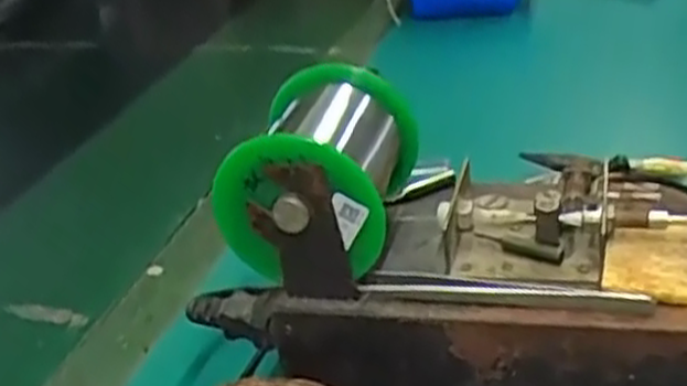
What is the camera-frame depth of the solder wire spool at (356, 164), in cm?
36.9
